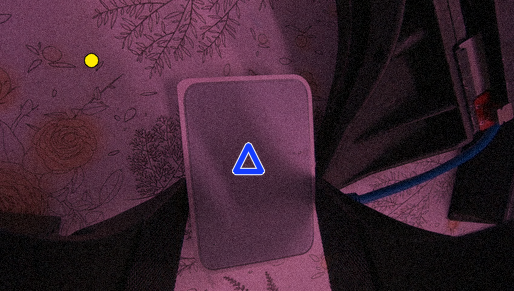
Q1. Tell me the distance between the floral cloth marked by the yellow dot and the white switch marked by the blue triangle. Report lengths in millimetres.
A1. 94 millimetres

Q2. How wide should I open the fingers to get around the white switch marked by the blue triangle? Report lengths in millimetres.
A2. 69 millimetres

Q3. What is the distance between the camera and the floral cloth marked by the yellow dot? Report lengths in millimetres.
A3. 131 millimetres

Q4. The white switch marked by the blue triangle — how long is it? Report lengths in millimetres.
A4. 100 millimetres

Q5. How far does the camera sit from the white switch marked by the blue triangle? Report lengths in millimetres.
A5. 136 millimetres

